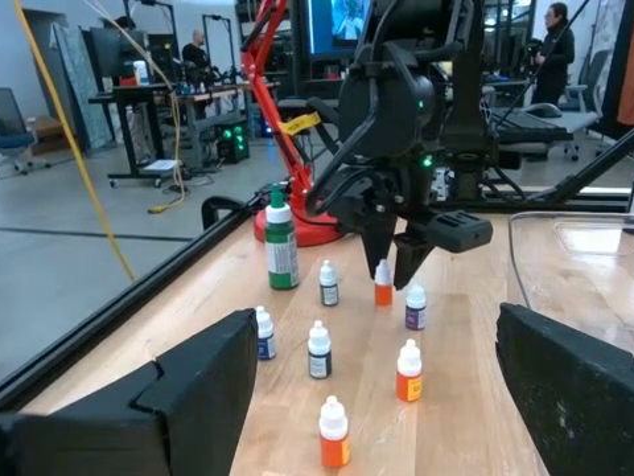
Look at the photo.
The distance from the camera to the spot at pixel column 87, row 132 comes out to 16.2 feet.
Measured in 3D, the distance from the spot at pixel column 392, row 167 to the spot at pixel column 160, row 229 is 9.4 feet.
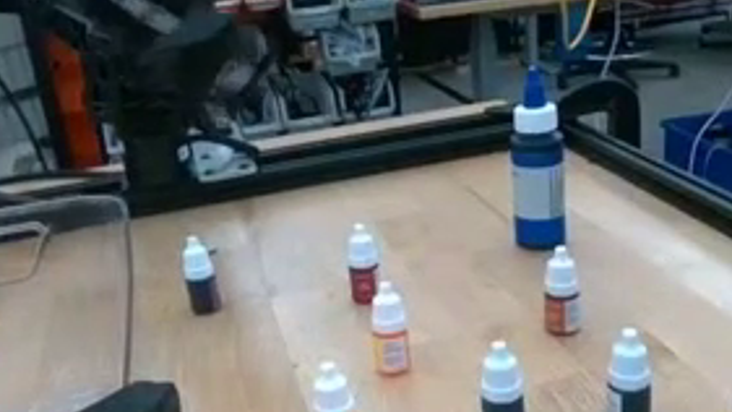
The distance from the camera to the spot at pixel column 709, row 79 comes out to 15.0 feet.
Measured in 3D, the distance from the spot at pixel column 673, row 32 to the spot at pixel column 48, row 335 is 19.0 feet.
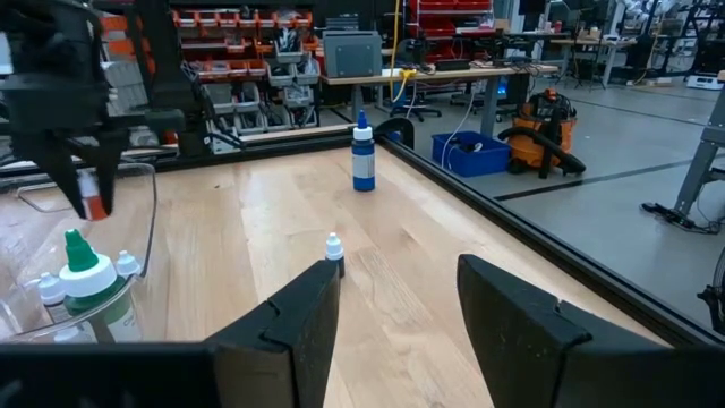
The distance from the camera to the spot at pixel column 297, row 252 comes out to 1.4 feet.
Measured in 3D, the distance from the spot at pixel column 297, row 252 to the spot at pixel column 520, row 365 is 1.2 feet.
